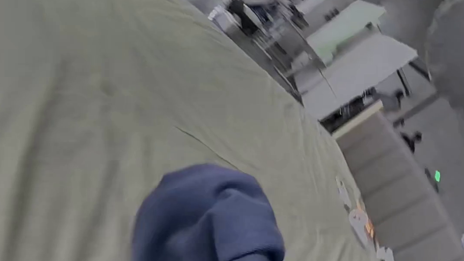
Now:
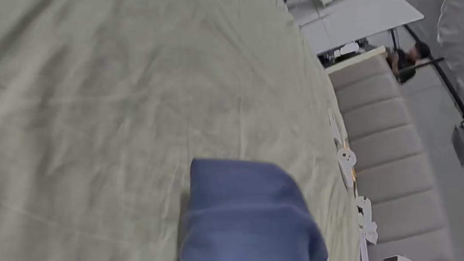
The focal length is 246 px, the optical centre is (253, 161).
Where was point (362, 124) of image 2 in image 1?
[374, 179]
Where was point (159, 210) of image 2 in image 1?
out of view
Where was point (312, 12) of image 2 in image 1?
[316, 74]
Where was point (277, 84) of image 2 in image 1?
[275, 180]
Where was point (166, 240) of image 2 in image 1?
out of view
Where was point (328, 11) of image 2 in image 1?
[329, 70]
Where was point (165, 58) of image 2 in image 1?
hidden
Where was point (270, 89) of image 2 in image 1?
[268, 189]
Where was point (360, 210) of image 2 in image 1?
out of view
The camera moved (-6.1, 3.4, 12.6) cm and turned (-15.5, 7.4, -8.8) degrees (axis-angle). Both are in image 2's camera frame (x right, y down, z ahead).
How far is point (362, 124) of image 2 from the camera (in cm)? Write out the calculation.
Same point in image 1: (374, 179)
Lens distortion: too large to triangulate
Depth: about 108.9 cm
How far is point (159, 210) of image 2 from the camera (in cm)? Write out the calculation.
Same point in image 1: out of view, so can't triangulate
Depth: about 13.7 cm
